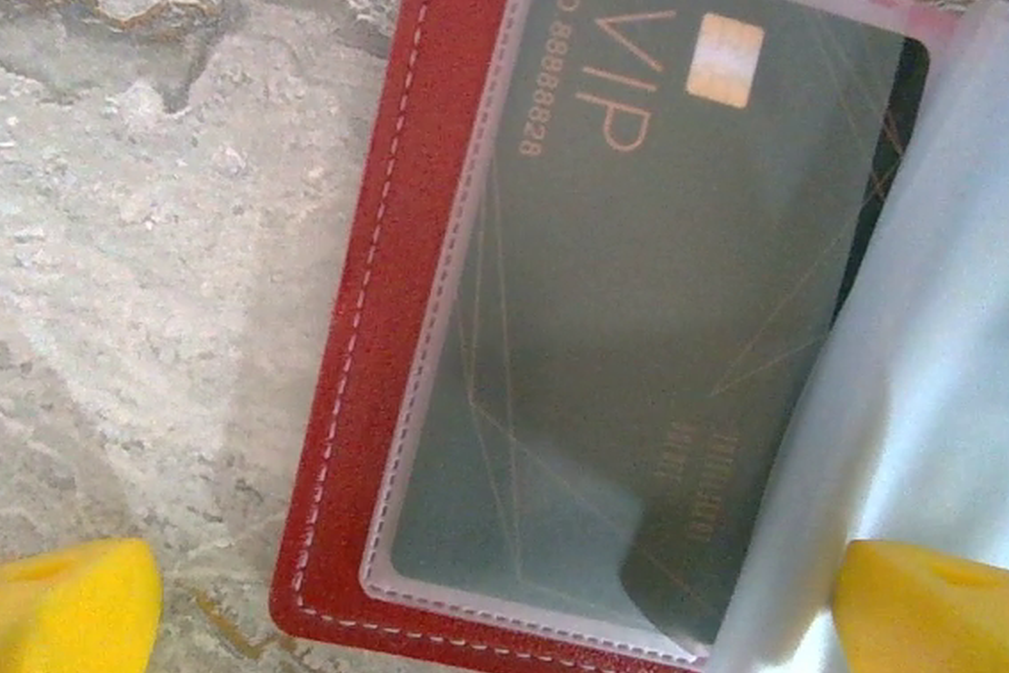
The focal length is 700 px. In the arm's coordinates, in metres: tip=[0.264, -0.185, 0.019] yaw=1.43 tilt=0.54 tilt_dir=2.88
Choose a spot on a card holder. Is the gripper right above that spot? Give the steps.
Card holder: at (388, 335)
Going straight down, the gripper lands at: (495, 580)
Offset right in the picture ~ -0.014 m
Offset up in the picture ~ 0.032 m
Picture right, in the arm's axes = (cos(yaw), sin(yaw)) = (cos(1.43), sin(1.43)) = (0.140, 0.990)
Picture up, in the arm's axes = (-sin(yaw), cos(yaw)) = (-0.990, 0.140)
Move = offset right * picture right + offset up * picture up = -0.014 * (0.140, 0.990) + 0.032 * (-0.990, 0.140) = (-0.034, -0.009) m
New position = tip + move = (0.264, -0.185) + (-0.034, -0.009) = (0.230, -0.194) m
Distance to move = sqrt((-0.034)**2 + (-0.009)**2) = 0.035 m
Lined up (within 0.02 m)? 0.035 >= 0.02, so no
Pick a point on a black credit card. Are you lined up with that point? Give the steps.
Black credit card: at (653, 300)
Going straight down, the gripper lands at: (495, 580)
Offset right in the picture ~ 0.021 m
Offset up in the picture ~ 0.037 m
Picture right, in the arm's axes = (cos(yaw), sin(yaw)) = (cos(1.43), sin(1.43)) = (0.140, 0.990)
Picture up, in the arm's axes = (-sin(yaw), cos(yaw)) = (-0.990, 0.140)
Move = offset right * picture right + offset up * picture up = 0.021 * (0.140, 0.990) + 0.037 * (-0.990, 0.140) = (-0.034, 0.026) m
New position = tip + move = (0.264, -0.185) + (-0.034, 0.026) = (0.230, -0.159) m
Distance to move = sqrt((-0.034)**2 + 0.026**2) = 0.043 m
Lined up (within 0.02 m)? 0.043 >= 0.02, so no
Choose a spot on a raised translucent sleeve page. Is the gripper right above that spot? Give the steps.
Raised translucent sleeve page: at (958, 300)
Going straight down, the gripper lands at: (495, 580)
Offset right in the picture ~ 0.061 m
Offset up in the picture ~ 0.037 m
Picture right, in the arm's axes = (cos(yaw), sin(yaw)) = (cos(1.43), sin(1.43)) = (0.140, 0.990)
Picture up, in the arm's axes = (-sin(yaw), cos(yaw)) = (-0.990, 0.140)
Move = offset right * picture right + offset up * picture up = 0.061 * (0.140, 0.990) + 0.037 * (-0.990, 0.140) = (-0.028, 0.066) m
New position = tip + move = (0.264, -0.185) + (-0.028, 0.066) = (0.236, -0.119) m
Distance to move = sqrt((-0.028)**2 + 0.066**2) = 0.072 m
Lined up (within 0.02 m)? 0.072 >= 0.02, so no
